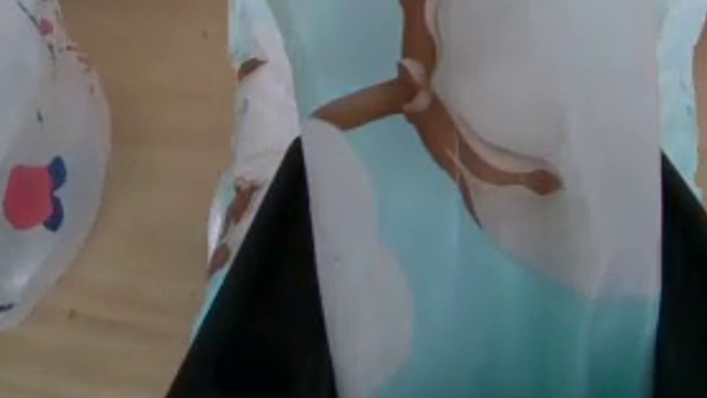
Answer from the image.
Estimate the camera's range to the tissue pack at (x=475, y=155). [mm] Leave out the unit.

78

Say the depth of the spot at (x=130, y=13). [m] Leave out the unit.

0.468

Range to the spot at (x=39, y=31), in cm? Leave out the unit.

28.6

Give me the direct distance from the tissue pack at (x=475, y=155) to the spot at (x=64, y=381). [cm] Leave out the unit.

22.6

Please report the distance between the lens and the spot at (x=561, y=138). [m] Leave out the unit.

0.076

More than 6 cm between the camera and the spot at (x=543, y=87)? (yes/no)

Yes

